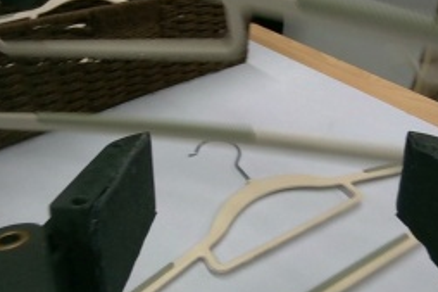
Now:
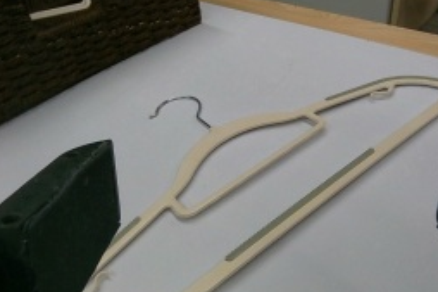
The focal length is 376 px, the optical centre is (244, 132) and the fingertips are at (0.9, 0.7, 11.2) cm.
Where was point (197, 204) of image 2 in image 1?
[230, 260]
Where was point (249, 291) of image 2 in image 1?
out of view
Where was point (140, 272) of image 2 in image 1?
out of view
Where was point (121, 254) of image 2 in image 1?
out of view
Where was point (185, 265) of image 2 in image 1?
out of view
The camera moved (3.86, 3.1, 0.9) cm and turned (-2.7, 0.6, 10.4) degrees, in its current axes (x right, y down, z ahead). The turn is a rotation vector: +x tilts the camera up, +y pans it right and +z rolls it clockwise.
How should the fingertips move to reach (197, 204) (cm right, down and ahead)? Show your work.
In image 1: (230, 260)
Lens distortion: small
With the camera's turn undone = (230, 260) rotated by (2.7, -0.6, -10.4) degrees = (248, 241)
Shift in x = 248 - 197 = 51 px
Pixels from centre = 248 - 244 = 4 px
Depth = (focal length * move right - pixels from centre * move ahead) / shift = (376 * 3.86 - 4 * 0.9) / 51 = (1451.36 - 3.6) / 51 = 1447.76 / 51 = 28.4 cm
Right of the camera = (x - centre x) * depth / focal length = (197 - 244) * 28.4 / 376 = -3.5 cm
Down from the camera = (y - centre y) * depth / focal length = (204 - 132) * 28.4 / 376 = 5.4 cm
From the fingertips = (right, down, depth) - fingertips = (-3.5, 5.4, 28.4) - (0.9, 0.7, 11.2) = (-4.4, 4.7, 17.2) cm
Would the fingertips close on that exact spot? no
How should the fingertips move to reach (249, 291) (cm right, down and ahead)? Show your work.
In image 1: out of view, so can't triangulate
Estimated depth: about 22.8 cm
Right of the camera = (x - centre x) * depth / focal length = (249 - 244) * 22.8 / 376 = 0.3 cm
Down from the camera = (y - centre y) * depth / focal length = (291 - 132) * 22.8 / 376 = 9.6 cm
From the fingertips = (right, down, depth) - fingertips = (0.3, 9.6, 22.8) - (0.9, 0.7, 11.2) = (-0.6, 8.9, 11.6) cm
Would the fingertips close on that exact spot? no
